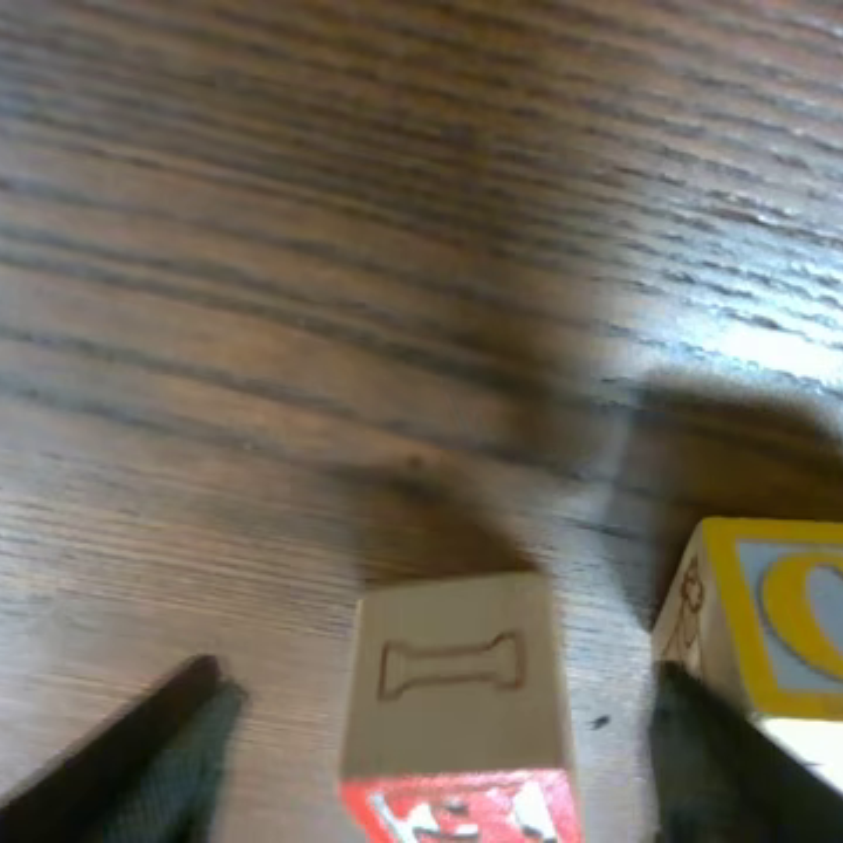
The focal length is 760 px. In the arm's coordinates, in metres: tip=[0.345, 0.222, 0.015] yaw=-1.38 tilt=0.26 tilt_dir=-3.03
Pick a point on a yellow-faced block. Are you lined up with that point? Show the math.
Yellow-faced block: at (806, 619)
Where the gripper would land: (436, 555)
Gap right in the picture ~ 0.045 m
Gap up in the picture ~ 0.011 m, after correcting for the viewing angle (in raw pixels, the point is below the landing spot)
Picture right, in the arm's axes = (cos(yaw), sin(yaw)) = (cos(-1.38), sin(-1.38)) = (0.190, -0.982)
Picture up, in the arm's axes = (-sin(yaw), cos(yaw)) = (0.982, 0.190)
Move = gap right * picture right + gap up * picture up = 0.045 * (0.190, -0.982) + 0.011 * (0.982, 0.190) = (0.019, -0.042) m
Goal = tip + move = (0.345, 0.222) + (0.019, -0.042) = (0.364, 0.180) m
Length of the move = sqrt(0.019**2 + (-0.042)**2) = 0.046 m
Lined up (within 0.02 m)? 0.046 >= 0.02, so no
